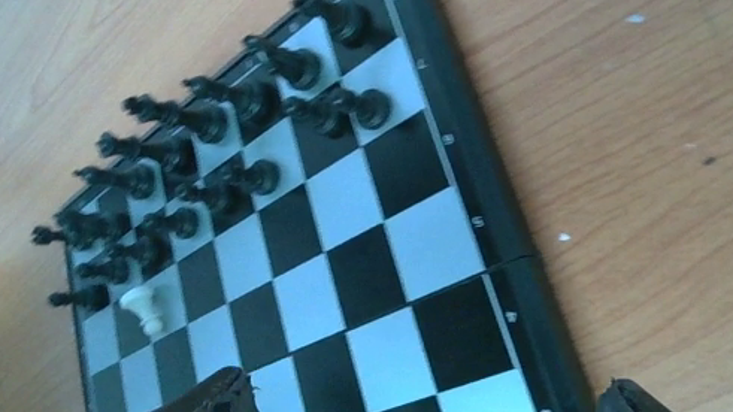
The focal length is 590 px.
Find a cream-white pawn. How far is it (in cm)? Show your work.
Pixel: (136, 300)
Edges: (128, 289), (163, 326)
Apparent size = √((163 - 128)² + (326 - 289)²) = 51 px
Real size ≈ 2.5 cm
Distance = focal length · real size / apparent size = 590 · 2.5 / 51 = 28.9 cm
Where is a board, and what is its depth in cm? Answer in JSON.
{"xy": [379, 296], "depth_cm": 21.7}
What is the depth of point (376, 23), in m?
0.230
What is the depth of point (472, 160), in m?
0.202
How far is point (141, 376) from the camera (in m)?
0.297
